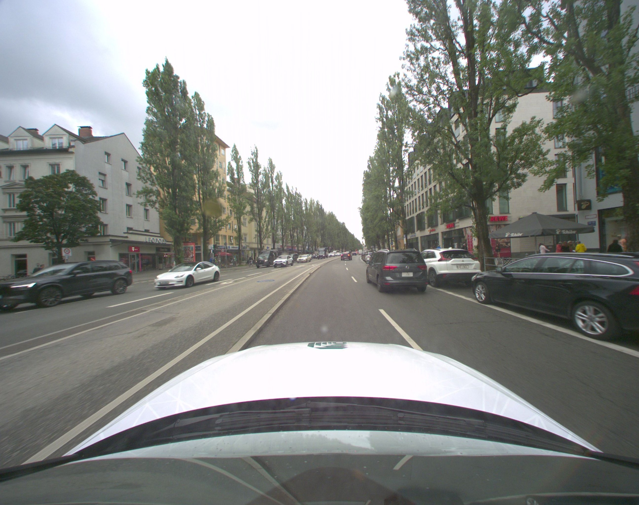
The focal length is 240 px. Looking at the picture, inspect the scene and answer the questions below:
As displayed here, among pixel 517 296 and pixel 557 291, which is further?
pixel 517 296

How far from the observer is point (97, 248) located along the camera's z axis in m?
27.2

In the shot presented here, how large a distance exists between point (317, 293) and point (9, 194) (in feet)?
138

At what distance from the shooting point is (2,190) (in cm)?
2797

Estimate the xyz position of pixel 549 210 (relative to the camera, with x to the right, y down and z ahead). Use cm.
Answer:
(2587, -456, 2739)

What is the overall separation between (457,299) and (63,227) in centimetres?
3571

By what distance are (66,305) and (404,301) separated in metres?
13.1

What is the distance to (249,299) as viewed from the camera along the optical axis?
7.69m

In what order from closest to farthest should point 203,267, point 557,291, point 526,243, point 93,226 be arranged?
point 557,291 → point 203,267 → point 93,226 → point 526,243

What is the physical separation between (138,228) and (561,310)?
46.8 meters

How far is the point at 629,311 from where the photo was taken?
3.66m

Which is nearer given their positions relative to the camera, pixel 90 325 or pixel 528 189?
pixel 90 325

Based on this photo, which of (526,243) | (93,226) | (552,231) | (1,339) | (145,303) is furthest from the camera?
(526,243)

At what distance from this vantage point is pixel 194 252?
1243 inches

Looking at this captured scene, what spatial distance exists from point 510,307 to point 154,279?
91.8 feet

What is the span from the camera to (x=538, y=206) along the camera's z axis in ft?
90.1

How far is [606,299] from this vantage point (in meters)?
3.87

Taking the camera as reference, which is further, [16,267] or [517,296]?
[16,267]

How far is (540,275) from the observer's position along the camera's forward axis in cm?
505

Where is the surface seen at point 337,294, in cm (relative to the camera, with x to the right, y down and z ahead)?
(48, 158, 876)

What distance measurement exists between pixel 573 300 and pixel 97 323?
33.2 feet

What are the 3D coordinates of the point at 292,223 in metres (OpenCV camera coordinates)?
(-8.78, -7.73, 66.69)

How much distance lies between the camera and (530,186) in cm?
2749
